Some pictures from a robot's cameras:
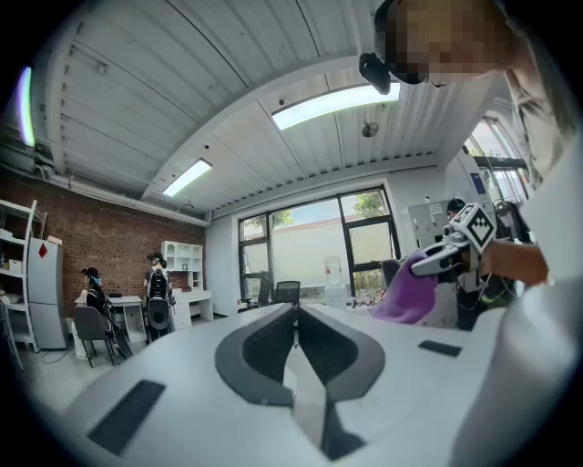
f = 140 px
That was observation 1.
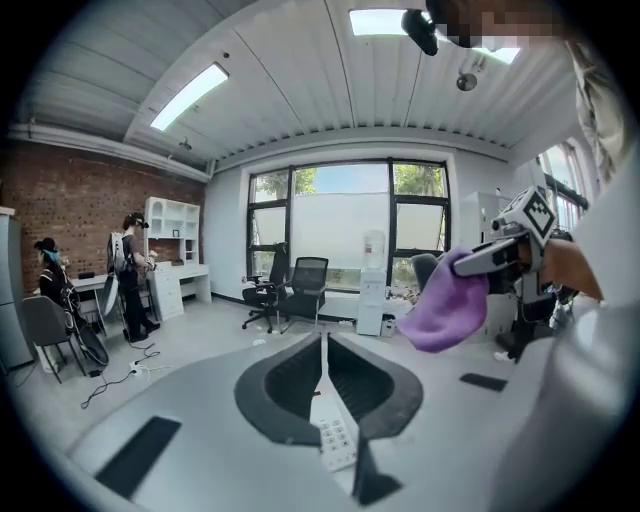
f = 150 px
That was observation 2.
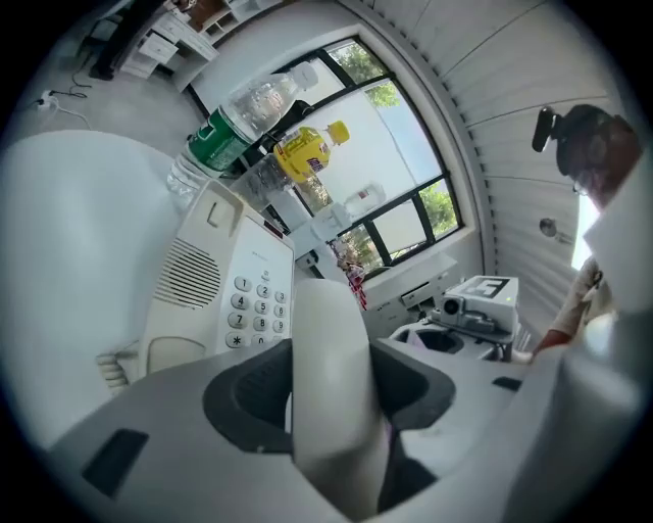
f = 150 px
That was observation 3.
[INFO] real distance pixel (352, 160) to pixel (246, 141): 2.26 m
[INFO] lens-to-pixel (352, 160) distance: 1.92 m
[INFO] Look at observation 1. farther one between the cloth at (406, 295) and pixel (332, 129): Pixel (332, 129)
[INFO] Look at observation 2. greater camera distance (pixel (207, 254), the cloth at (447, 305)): Pixel (207, 254)
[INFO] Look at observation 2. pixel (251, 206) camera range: 2.78 m
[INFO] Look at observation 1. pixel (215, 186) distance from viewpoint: 2.53 m
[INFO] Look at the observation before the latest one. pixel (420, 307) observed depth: 0.19 m
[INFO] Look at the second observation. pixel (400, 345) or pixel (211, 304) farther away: Pixel (211, 304)
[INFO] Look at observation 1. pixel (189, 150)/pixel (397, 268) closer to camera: Pixel (397, 268)
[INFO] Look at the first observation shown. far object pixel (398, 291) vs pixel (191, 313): Pixel (191, 313)
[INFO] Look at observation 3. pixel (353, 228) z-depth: 2.27 m
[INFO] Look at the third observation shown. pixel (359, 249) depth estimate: 2.43 m
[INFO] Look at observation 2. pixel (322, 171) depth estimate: 2.43 m
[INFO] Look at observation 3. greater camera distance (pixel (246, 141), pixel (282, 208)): Pixel (282, 208)
